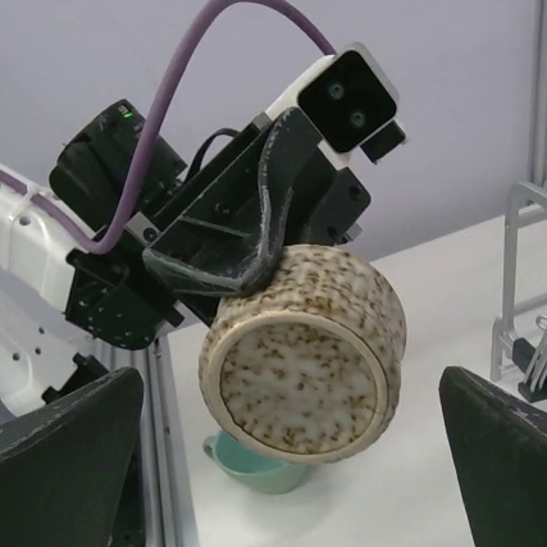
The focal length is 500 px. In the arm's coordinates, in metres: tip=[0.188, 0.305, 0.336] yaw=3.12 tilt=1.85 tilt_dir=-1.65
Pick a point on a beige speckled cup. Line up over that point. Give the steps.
Beige speckled cup: at (299, 364)
Spot straight below the gripper: (304, 432)
Offset right in the image ≈ 0.003 m
Offset up in the image ≈ 0.007 m
Image right, in the arm's axes = (cos(yaw), sin(yaw)) = (cos(3.12), sin(3.12)) = (-1.000, 0.022)
Image up, in the arm's axes = (-sin(yaw), cos(yaw)) = (-0.022, -1.000)
Move = offset right × image right + offset up × image up = 0.003 × (-1.000, 0.022) + 0.007 × (-0.022, -1.000) = (-0.003, -0.007) m
New position = tip + move = (0.188, 0.305) + (-0.003, -0.007) = (0.185, 0.298) m
Distance to move = √((-0.003)² + (-0.007)²) = 0.008 m
Lined up already (within 0.02 m)? 0.008 < 0.02, so yes
